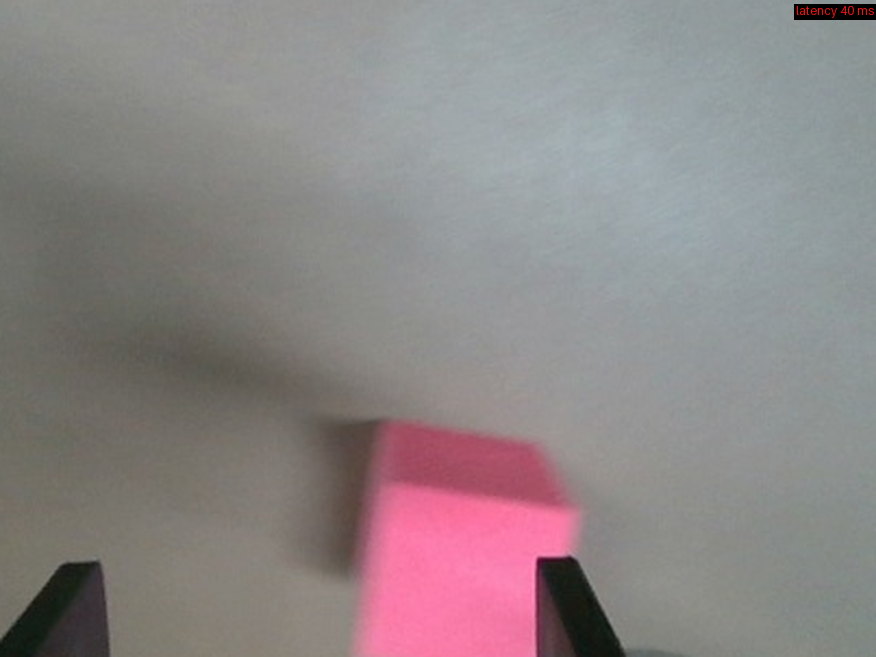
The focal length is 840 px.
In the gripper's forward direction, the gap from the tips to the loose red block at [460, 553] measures 8 cm.
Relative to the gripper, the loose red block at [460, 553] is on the right.
